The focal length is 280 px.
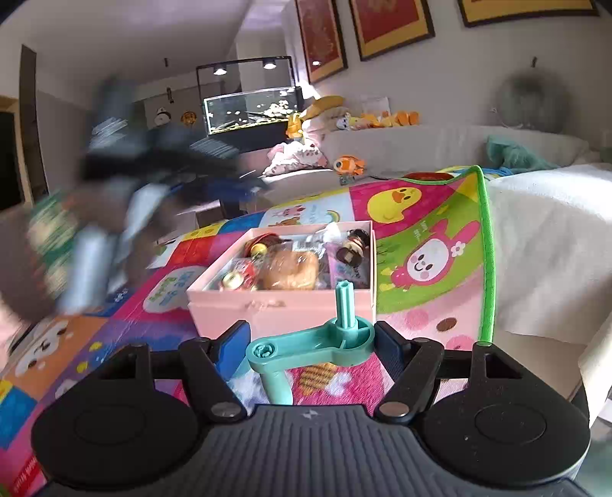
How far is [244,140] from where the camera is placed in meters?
2.315

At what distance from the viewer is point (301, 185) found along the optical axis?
153.2cm

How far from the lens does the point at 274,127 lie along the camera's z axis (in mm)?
2354

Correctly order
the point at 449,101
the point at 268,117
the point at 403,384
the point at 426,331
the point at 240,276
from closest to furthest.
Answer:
the point at 403,384
the point at 426,331
the point at 240,276
the point at 449,101
the point at 268,117

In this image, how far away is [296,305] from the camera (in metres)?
0.260

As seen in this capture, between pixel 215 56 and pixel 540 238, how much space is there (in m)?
4.982

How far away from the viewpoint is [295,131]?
2288mm

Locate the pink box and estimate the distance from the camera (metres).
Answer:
(279,306), 0.264 metres

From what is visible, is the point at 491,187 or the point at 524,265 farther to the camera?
the point at 491,187

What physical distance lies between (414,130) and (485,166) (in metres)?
0.455

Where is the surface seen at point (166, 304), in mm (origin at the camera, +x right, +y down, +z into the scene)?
(-220, 72, 396)

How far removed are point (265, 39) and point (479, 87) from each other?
3194 millimetres

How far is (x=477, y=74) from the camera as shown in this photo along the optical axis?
35.87 inches

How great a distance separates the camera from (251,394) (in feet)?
0.764

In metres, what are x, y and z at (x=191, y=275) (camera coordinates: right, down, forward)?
(-0.211, 0.031, 0.474)

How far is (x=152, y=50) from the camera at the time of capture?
293.7 cm

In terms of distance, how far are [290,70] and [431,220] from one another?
117.62 inches

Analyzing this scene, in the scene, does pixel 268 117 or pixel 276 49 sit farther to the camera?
pixel 276 49
